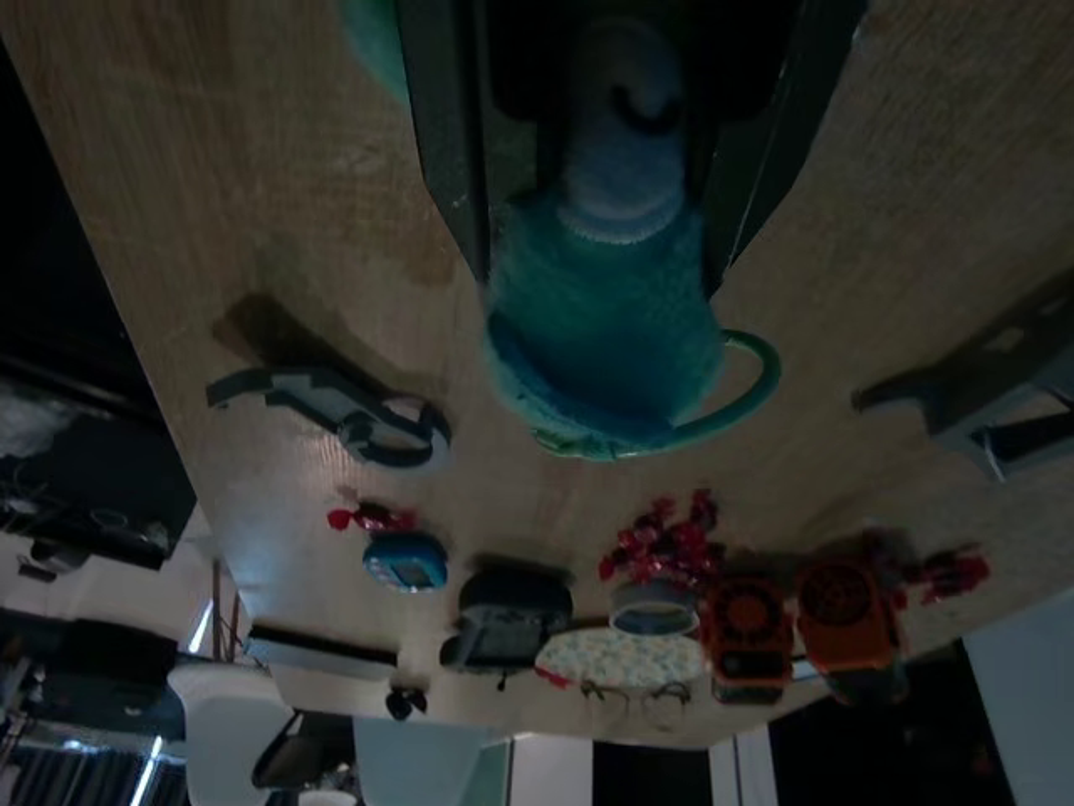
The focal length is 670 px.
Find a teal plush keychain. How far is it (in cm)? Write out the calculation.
Pixel: (606, 343)
Endpoints: (487, 285), (698, 215)
Apparent size = sqrt((698 - 487)**2 + (285 - 215)**2) = 222 px
Real size ~ 2.3 cm
Distance from the camera = focal length * real size / apparent size = 670 * 2.3 / 222 = 6.9 cm
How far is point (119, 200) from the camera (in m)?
0.259
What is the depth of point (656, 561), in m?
0.477
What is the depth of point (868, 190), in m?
0.243
